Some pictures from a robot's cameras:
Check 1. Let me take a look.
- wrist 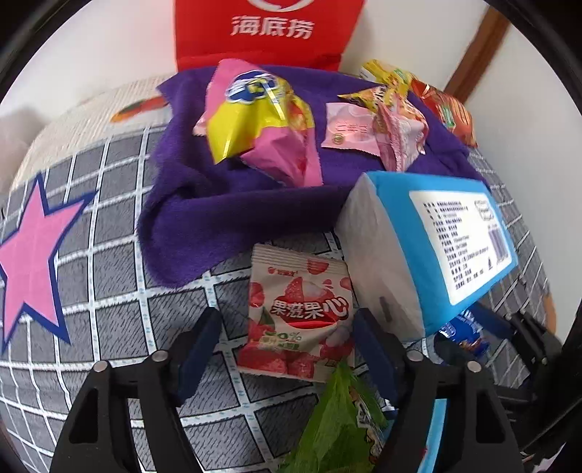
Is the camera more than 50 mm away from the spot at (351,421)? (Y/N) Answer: Y
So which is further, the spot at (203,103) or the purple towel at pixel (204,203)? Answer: spot at (203,103)
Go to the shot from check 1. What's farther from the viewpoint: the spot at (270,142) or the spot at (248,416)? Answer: spot at (270,142)
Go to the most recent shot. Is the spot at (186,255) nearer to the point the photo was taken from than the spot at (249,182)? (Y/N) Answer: Y
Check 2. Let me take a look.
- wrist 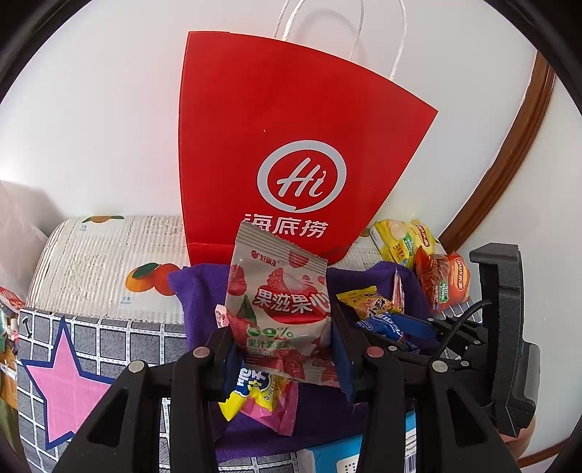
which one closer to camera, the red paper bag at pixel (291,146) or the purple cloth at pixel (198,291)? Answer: red paper bag
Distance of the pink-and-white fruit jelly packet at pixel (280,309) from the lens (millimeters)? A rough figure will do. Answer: 95
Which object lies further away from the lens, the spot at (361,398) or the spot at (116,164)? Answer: spot at (116,164)
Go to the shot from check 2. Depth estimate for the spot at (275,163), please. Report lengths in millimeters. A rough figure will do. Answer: 180
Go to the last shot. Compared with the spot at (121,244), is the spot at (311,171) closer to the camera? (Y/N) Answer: Y
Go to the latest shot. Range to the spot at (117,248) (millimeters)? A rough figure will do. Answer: 262
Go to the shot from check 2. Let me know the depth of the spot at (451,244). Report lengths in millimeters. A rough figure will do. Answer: 563
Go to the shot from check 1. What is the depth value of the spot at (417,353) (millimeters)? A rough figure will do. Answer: 71
